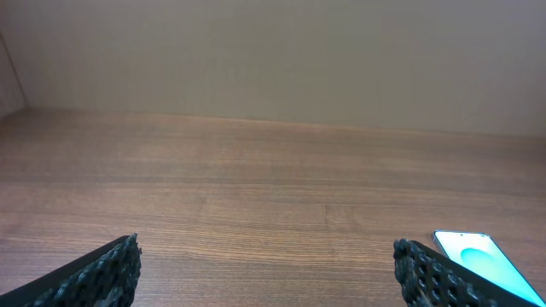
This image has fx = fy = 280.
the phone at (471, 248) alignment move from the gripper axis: right: 0.23 m and down: 0.17 m
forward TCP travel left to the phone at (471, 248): 0.17 m
